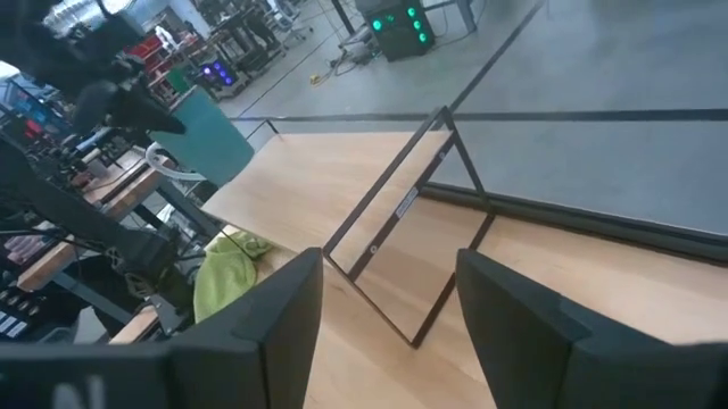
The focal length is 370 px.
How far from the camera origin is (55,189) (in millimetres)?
548

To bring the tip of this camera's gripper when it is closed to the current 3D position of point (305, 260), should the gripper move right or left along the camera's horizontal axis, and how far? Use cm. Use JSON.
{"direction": "left", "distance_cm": 2.5}

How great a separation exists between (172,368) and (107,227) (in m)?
0.675

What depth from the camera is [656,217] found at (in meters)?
1.206

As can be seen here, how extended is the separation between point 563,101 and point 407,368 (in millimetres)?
1895

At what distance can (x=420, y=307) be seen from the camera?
1.452 ft

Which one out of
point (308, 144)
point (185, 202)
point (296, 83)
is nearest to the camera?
point (308, 144)

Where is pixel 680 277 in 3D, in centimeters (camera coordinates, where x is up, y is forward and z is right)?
(-6.7, 32.5, 28.3)

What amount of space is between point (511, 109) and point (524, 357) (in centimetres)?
220.0

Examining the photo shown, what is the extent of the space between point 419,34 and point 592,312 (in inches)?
138.86

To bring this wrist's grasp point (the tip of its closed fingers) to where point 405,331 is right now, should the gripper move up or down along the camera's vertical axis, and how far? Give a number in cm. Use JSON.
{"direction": "down", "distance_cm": 13.1}

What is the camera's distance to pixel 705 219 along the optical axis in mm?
1132

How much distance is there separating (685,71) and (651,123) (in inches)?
14.11

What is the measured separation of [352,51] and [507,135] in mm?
2474

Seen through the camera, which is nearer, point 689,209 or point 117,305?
point 689,209

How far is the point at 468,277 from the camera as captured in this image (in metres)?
0.097

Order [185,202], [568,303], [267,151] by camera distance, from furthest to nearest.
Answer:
[185,202]
[267,151]
[568,303]

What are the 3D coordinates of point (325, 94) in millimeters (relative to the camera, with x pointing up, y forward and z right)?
(1104, 3757, -377)

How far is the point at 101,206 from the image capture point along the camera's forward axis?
165.9 cm

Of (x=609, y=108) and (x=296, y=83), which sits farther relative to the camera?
(x=296, y=83)

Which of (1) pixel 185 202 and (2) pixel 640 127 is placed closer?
(2) pixel 640 127

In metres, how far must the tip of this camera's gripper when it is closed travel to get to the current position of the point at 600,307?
0.323

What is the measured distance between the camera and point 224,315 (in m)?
0.066

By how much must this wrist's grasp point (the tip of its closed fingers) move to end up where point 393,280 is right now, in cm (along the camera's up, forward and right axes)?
(-8.5, 38.7, 3.0)

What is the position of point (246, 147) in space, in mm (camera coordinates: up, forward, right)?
(84, 551, -174)

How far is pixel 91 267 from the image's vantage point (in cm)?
170.7

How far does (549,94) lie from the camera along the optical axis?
6.450 ft
